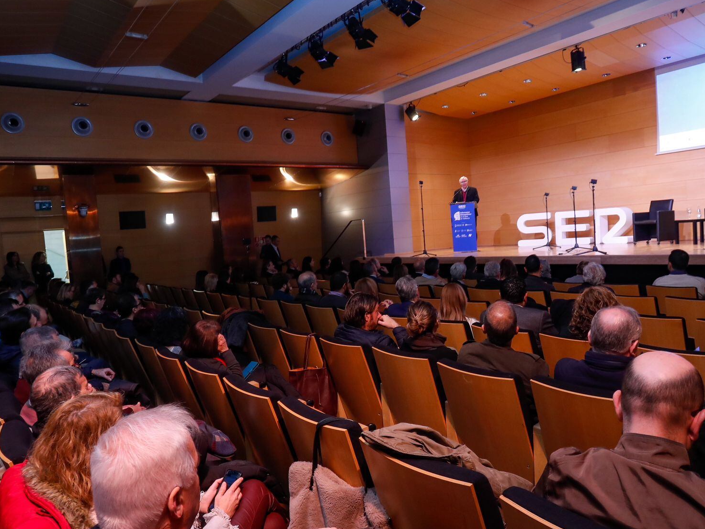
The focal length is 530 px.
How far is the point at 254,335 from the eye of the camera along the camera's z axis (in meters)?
4.48

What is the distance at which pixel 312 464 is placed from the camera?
184 centimetres

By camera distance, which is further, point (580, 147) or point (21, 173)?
point (580, 147)

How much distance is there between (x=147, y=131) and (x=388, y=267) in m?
5.62

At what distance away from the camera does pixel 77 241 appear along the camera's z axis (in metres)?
11.1

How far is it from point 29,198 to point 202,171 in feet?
12.2

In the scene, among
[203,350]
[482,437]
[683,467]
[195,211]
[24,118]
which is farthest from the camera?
[195,211]

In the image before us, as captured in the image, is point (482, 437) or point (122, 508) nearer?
point (122, 508)

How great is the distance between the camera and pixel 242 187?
39.5ft

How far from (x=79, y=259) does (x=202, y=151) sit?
349 centimetres

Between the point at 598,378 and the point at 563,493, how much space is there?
107 cm

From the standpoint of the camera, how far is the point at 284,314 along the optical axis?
580cm

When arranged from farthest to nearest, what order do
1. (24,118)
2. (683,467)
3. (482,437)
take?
(24,118), (482,437), (683,467)

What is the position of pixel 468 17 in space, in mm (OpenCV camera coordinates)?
(1682, -3569, 7808)

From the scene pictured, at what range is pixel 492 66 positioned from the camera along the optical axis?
979 cm

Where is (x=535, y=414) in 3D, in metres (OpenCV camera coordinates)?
(0.90, 0.74, 2.59)

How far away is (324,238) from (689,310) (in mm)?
11523

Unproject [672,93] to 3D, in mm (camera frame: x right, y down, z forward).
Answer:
(6584, -3516, 11051)

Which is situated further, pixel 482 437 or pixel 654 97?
pixel 654 97

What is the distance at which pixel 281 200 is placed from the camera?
14341mm

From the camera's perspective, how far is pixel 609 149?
12.2m

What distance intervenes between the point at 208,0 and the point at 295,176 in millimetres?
6663

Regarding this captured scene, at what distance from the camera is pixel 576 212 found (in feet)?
41.9
